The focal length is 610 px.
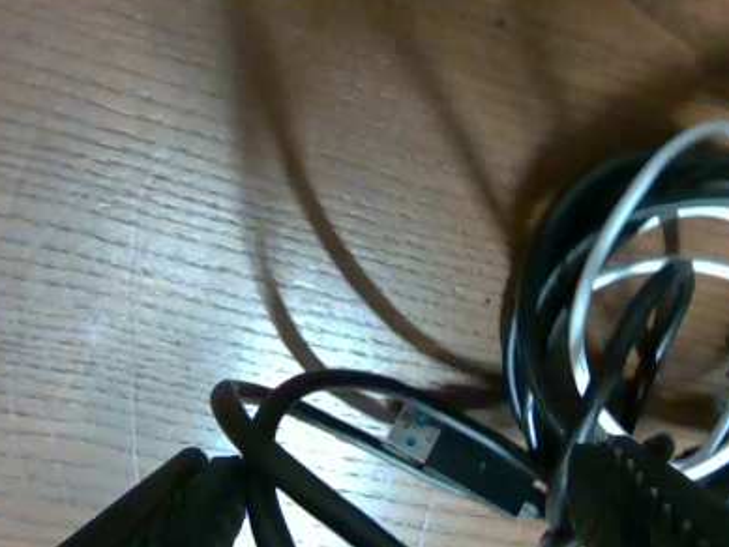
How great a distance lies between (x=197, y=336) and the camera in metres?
0.157

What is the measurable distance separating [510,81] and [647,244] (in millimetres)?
57

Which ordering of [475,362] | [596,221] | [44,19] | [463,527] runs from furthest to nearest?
[463,527]
[475,362]
[596,221]
[44,19]

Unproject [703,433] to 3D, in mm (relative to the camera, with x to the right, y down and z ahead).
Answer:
(105, 50, 183)

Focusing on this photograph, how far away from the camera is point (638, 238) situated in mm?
152

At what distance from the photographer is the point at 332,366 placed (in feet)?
0.536

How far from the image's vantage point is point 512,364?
15.9 cm

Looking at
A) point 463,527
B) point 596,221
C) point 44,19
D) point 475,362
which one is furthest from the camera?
point 463,527

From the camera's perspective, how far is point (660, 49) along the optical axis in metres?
0.137

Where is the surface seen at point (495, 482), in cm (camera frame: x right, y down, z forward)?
(3.6, 5.7, 16.5)

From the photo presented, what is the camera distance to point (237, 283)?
15.2 centimetres

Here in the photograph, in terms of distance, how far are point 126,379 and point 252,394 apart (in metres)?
0.032

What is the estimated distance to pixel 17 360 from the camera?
155 millimetres

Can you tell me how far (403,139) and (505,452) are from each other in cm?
8.8

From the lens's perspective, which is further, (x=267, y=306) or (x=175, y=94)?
(x=267, y=306)

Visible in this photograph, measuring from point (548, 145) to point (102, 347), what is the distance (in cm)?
12.1

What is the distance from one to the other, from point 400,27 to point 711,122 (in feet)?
0.263

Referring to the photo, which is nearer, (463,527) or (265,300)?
(265,300)

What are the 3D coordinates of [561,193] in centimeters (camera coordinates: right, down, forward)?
(4.9, -2.0, 14.8)

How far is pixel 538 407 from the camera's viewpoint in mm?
153

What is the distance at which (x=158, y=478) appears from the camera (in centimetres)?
7.8

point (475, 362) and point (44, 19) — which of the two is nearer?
point (44, 19)

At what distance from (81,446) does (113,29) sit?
10.7 centimetres
